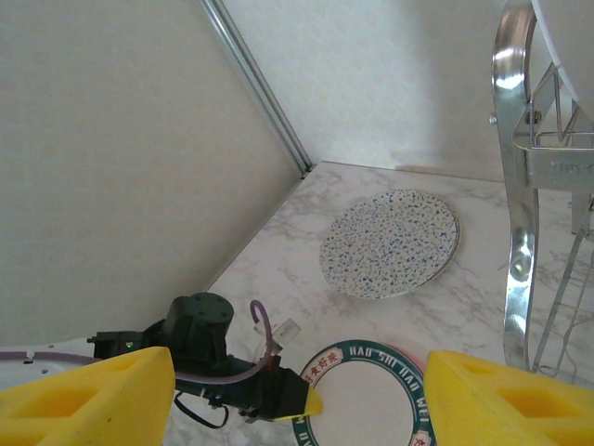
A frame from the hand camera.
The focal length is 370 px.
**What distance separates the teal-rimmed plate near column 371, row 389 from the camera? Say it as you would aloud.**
Fifty-one centimetres.

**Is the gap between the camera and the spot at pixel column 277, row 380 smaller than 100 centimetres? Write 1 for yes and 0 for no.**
1

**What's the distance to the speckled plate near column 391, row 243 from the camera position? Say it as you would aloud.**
Sixty-six centimetres.

